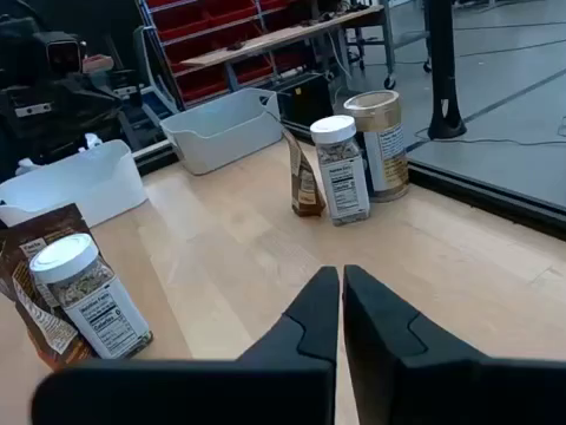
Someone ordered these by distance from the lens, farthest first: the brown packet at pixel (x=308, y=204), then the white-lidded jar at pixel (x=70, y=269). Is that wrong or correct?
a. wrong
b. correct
b. correct
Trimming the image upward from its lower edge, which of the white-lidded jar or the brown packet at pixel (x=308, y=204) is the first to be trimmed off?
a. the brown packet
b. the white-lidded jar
b. the white-lidded jar
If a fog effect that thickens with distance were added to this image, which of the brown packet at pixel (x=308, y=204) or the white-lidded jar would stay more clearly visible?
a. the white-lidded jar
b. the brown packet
a. the white-lidded jar
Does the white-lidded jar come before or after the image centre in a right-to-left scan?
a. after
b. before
a. after
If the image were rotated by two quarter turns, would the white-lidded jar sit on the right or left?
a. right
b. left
a. right
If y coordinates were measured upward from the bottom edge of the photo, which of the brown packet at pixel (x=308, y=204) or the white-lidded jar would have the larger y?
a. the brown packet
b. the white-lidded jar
a. the brown packet
